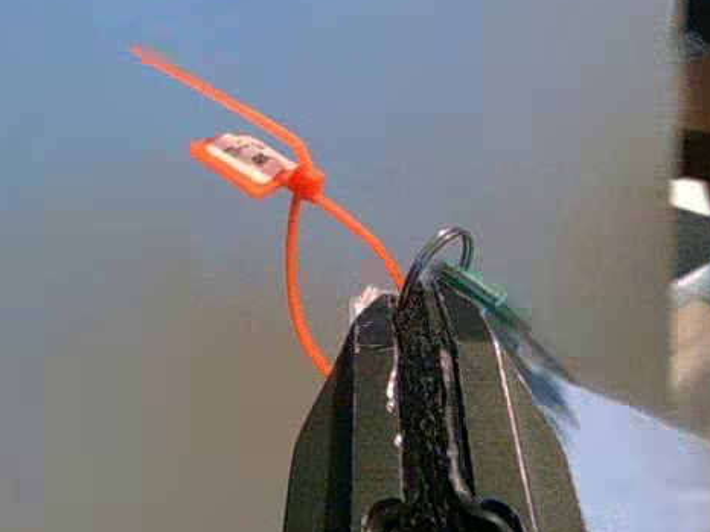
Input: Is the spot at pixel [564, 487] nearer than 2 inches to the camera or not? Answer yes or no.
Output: no
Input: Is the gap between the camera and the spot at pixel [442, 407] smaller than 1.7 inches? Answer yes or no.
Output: no
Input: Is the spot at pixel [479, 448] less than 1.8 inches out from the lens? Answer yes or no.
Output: no
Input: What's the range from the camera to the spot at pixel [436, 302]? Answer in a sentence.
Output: The depth is 3.7 inches.
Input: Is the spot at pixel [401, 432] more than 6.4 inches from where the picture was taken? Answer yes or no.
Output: no
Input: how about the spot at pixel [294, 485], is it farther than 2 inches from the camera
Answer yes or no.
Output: yes
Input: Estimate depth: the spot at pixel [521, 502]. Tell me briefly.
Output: 2.6 inches, roughly.
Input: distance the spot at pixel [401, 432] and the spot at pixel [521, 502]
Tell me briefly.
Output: Best guess: 0.6 inches.
